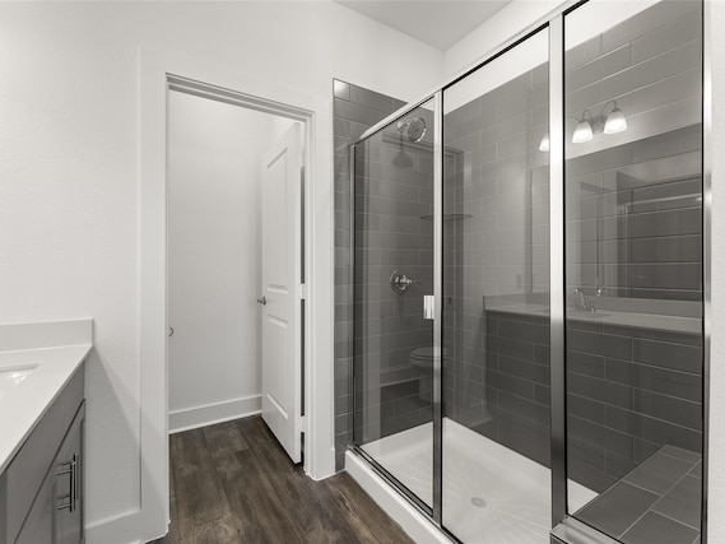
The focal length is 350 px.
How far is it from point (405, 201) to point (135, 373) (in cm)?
151

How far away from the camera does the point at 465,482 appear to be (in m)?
1.66

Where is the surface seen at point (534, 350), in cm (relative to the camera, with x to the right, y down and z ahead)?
(71, 33, 149)

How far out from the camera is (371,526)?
5.36ft

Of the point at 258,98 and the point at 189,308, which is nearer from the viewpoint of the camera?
the point at 258,98

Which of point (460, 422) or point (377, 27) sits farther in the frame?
point (377, 27)

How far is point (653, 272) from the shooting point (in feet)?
3.78

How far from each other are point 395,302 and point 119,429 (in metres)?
1.41

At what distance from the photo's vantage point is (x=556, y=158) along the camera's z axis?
1.14m

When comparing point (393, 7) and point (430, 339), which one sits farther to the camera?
point (393, 7)

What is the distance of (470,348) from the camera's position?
166 cm

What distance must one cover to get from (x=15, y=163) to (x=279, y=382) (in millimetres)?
1750

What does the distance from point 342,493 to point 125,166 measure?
75.2 inches

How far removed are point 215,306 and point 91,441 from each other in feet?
4.44

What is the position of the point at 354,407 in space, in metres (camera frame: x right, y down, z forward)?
(-0.05, 0.82, 2.12)

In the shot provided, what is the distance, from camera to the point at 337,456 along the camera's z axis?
6.78 ft

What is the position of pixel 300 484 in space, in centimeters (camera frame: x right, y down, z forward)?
(-35, 117, 193)

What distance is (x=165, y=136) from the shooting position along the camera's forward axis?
1.56 metres

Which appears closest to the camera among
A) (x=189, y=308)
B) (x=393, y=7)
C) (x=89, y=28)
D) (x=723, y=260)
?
(x=723, y=260)

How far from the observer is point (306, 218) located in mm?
2047

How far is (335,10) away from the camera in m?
2.08

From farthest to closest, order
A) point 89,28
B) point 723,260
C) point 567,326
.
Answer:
point 89,28 > point 567,326 > point 723,260

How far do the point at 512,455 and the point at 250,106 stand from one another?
7.24 ft
